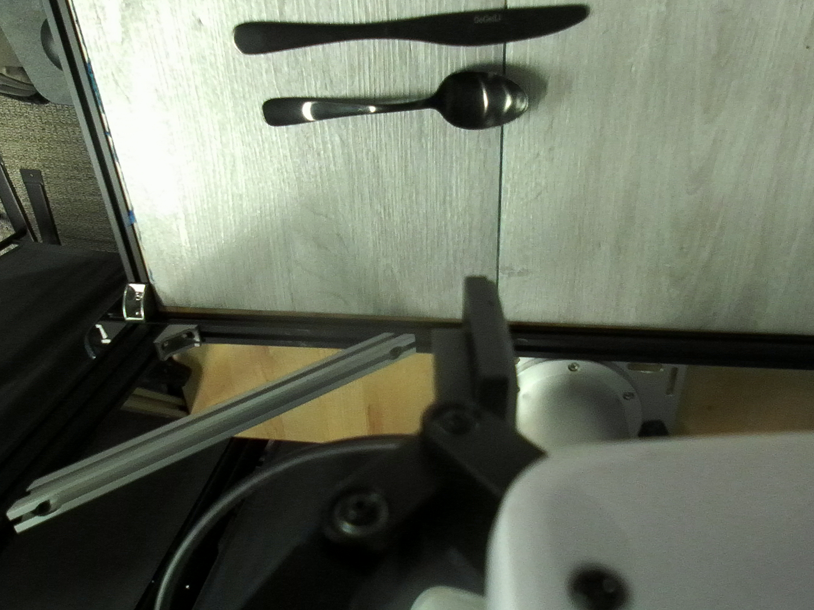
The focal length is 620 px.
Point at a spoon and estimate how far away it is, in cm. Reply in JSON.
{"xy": [478, 98], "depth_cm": 42.3}
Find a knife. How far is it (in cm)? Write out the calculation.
Pixel: (486, 27)
Edge pixels: (234, 40), (579, 22)
Apparent size = √((579 − 234)² + (40 − 22)²) = 345 px
Physical size ≈ 23.7 cm
Distance = focal length × physical size / apparent size = 620 × 23.7 / 345 = 42.6 cm
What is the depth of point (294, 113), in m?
0.463
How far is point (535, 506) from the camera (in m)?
0.077
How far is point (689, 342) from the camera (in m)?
0.507
